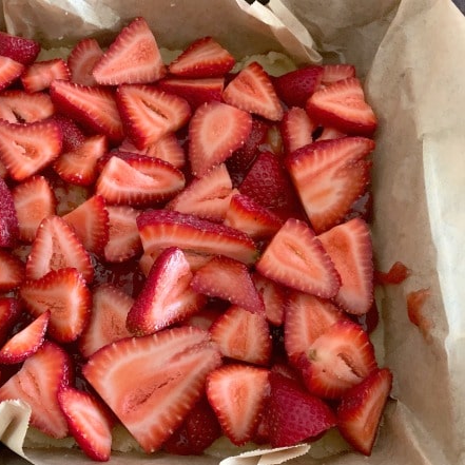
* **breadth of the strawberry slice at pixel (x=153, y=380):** 2 inches
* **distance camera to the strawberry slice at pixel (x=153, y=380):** 21 inches
